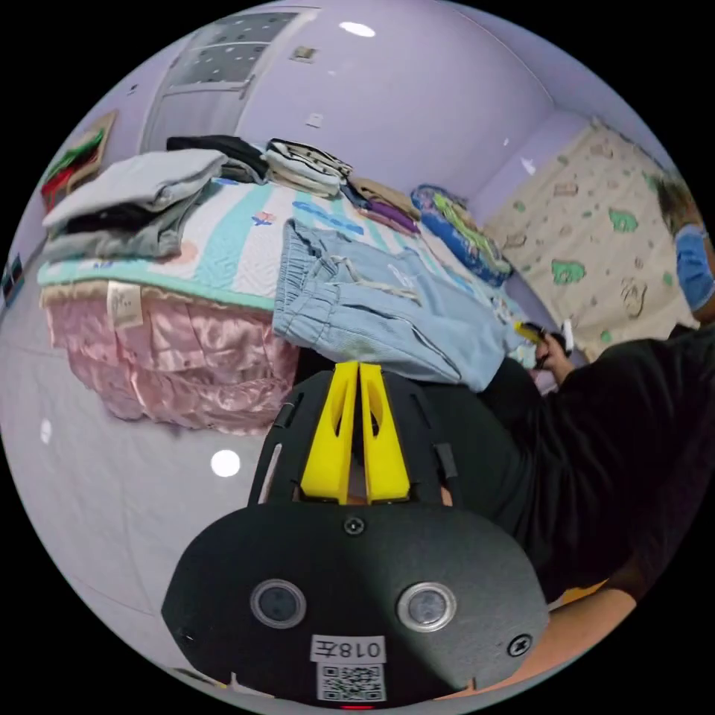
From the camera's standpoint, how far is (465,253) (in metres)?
1.26

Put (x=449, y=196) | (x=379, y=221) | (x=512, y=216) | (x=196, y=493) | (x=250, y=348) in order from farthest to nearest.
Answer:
1. (x=449, y=196)
2. (x=512, y=216)
3. (x=379, y=221)
4. (x=196, y=493)
5. (x=250, y=348)

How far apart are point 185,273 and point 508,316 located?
1.55 m

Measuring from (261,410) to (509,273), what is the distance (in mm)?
2070

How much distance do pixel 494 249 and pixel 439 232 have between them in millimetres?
496

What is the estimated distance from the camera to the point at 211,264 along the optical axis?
0.28 meters

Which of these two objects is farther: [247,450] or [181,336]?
[247,450]

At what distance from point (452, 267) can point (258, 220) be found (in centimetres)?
102.3

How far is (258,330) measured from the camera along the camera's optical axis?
0.35 m

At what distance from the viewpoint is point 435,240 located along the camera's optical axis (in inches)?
46.77

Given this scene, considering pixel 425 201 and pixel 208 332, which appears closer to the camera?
pixel 208 332

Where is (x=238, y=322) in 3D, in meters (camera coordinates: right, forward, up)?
(-0.212, 0.327, 0.072)

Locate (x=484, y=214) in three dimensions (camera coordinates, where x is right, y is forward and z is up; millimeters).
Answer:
(1283, 1595, 1520)

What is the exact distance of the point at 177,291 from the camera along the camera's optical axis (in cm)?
23.7

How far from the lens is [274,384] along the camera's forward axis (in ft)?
1.69

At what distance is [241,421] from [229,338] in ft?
1.40

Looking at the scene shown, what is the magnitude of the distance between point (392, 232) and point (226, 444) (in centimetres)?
118.7

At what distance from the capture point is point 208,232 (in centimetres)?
28.6

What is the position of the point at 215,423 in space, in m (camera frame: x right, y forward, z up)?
(-0.510, 0.620, -0.213)

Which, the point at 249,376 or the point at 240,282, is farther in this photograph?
the point at 249,376

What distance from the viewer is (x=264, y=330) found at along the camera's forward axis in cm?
35.8

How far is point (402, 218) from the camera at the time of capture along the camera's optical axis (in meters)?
0.90

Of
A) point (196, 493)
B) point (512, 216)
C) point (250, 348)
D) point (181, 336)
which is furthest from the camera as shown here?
point (512, 216)
